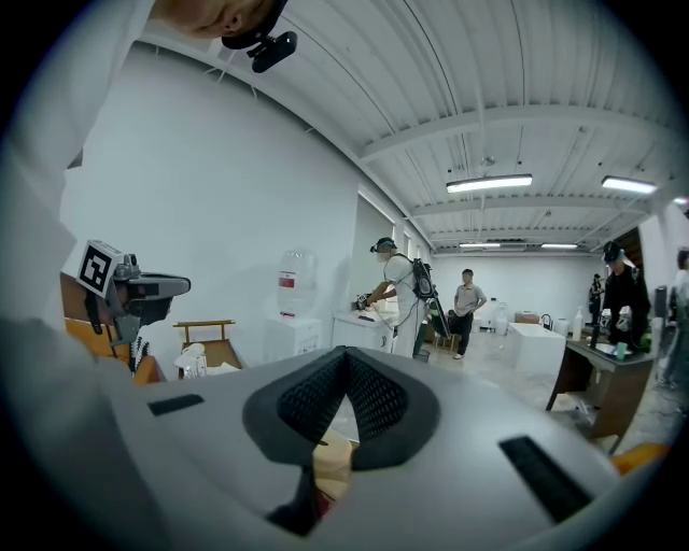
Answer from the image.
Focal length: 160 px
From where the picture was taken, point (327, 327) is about 1.784 meters away.
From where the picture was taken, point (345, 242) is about 2.056 meters away.
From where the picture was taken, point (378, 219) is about 3.226 meters away.
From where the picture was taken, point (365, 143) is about 1.935 meters away.
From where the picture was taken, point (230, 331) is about 1.018 meters away.
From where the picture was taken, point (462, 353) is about 2.435 meters away.
